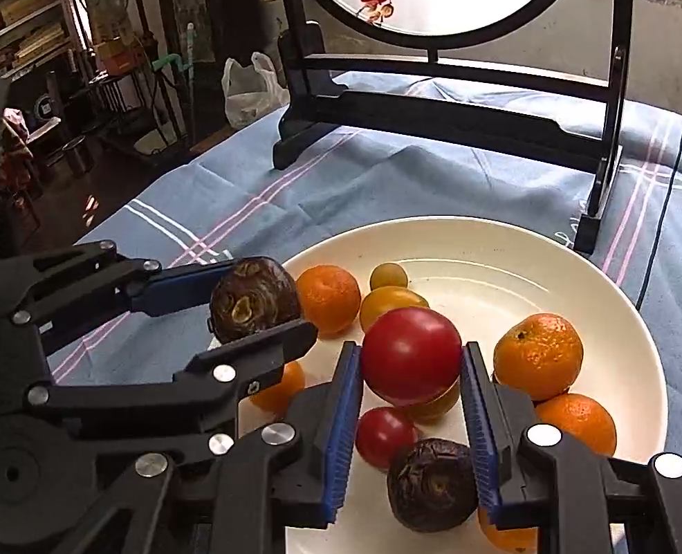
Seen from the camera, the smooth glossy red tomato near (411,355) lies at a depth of 11.1 centimetres.
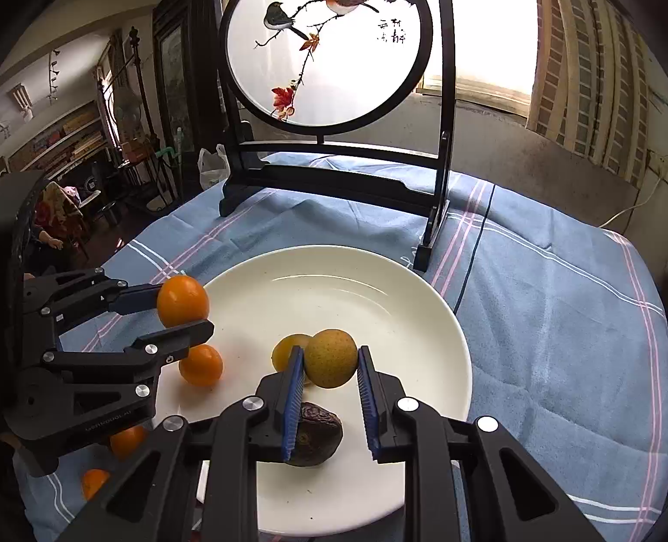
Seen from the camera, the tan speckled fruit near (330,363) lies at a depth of 10.9 centimetres.
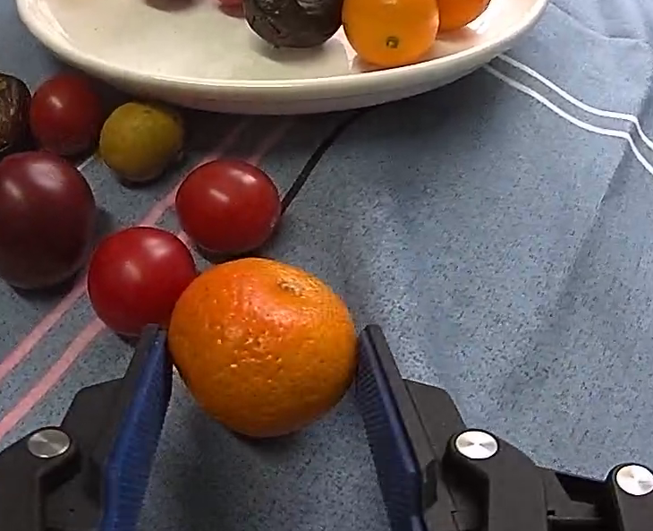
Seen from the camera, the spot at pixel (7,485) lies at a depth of 6.2 centimetres.
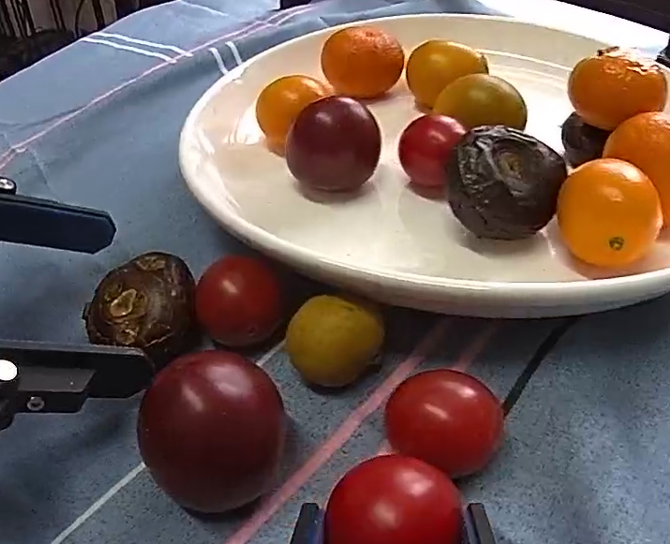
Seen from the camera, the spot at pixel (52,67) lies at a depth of 44.3 centimetres.
